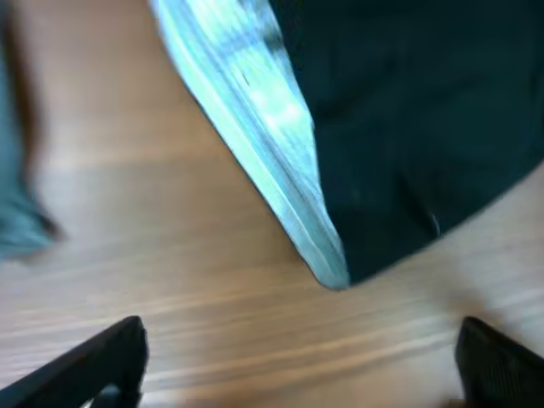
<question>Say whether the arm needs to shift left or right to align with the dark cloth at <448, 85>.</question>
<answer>right</answer>
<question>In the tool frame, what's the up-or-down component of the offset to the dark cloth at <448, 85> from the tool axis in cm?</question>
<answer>up 1.2</answer>
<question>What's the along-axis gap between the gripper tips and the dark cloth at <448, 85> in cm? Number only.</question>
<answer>35.2</answer>
